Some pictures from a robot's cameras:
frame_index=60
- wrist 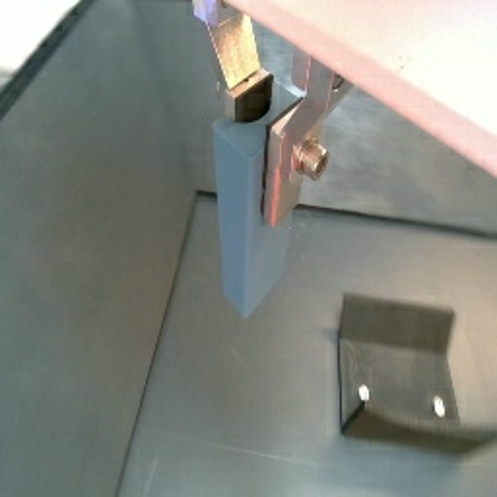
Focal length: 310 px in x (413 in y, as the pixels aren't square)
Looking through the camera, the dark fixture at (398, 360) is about 33 centimeters away.
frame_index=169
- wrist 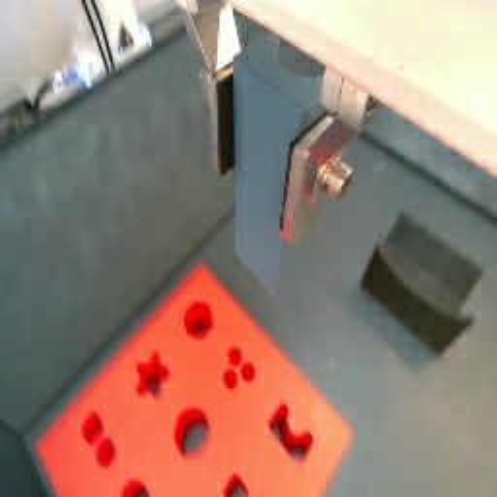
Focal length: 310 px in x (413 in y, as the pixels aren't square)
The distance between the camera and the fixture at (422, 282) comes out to 43 centimeters.
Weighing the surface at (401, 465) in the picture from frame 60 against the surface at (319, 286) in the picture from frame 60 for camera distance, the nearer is the surface at (401, 465) in the picture from frame 60.
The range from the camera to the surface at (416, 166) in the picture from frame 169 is 53 centimeters.
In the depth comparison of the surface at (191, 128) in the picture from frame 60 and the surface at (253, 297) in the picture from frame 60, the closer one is the surface at (253, 297) in the picture from frame 60.
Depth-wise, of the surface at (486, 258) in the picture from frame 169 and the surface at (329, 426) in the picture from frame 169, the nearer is the surface at (329, 426) in the picture from frame 169.
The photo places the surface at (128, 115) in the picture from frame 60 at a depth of 38 centimeters.
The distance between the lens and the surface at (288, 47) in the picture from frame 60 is 41 centimeters.
